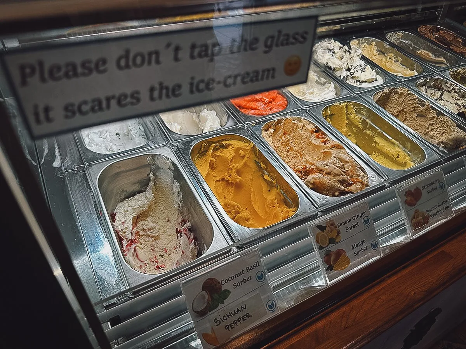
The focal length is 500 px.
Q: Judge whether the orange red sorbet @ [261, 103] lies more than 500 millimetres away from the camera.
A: yes
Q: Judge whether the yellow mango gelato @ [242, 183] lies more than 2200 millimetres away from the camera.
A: no
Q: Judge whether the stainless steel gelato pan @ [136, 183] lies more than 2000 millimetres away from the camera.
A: no
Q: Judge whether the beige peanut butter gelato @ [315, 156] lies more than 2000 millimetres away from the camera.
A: no
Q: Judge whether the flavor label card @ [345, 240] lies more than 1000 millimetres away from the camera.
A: no
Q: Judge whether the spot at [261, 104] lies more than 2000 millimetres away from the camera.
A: no
